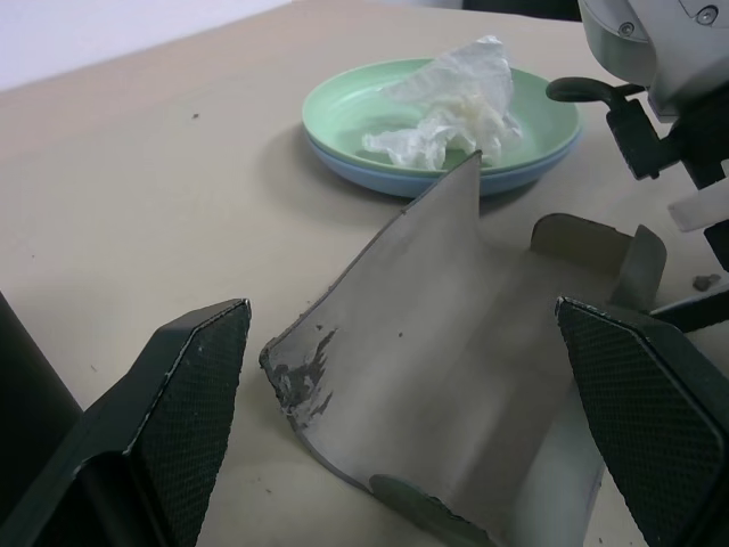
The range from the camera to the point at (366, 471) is 15.0cm.
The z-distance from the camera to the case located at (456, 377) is 17.9cm.
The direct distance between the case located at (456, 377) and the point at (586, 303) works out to 9.3cm.
